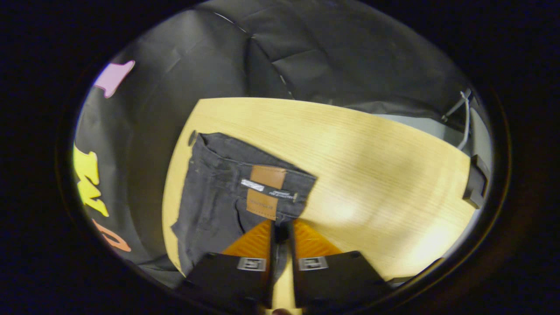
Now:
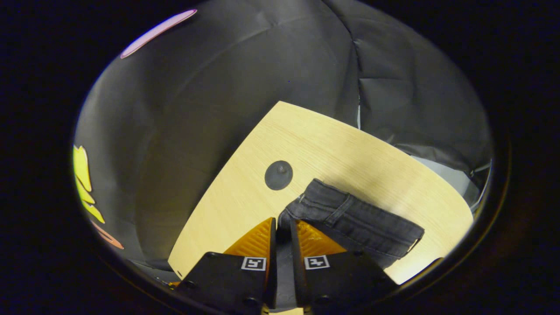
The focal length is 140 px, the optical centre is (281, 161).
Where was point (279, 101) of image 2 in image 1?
[200, 99]
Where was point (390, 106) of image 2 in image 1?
[310, 76]
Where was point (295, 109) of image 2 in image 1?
[205, 101]
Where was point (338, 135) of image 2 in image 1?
[214, 106]
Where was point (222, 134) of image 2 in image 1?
[172, 128]
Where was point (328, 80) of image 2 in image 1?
[232, 75]
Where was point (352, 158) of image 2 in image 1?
[216, 114]
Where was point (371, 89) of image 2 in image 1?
[284, 67]
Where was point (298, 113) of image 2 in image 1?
[205, 103]
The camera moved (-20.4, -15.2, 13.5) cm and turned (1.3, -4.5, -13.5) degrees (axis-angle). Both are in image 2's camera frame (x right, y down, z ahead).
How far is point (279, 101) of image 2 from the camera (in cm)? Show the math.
Same point in image 1: (200, 99)
Lens distortion: too large to triangulate
Estimated depth: about 32.8 cm
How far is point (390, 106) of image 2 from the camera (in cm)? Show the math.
Same point in image 1: (310, 76)
Lens distortion: too large to triangulate
Estimated depth: about 47.1 cm
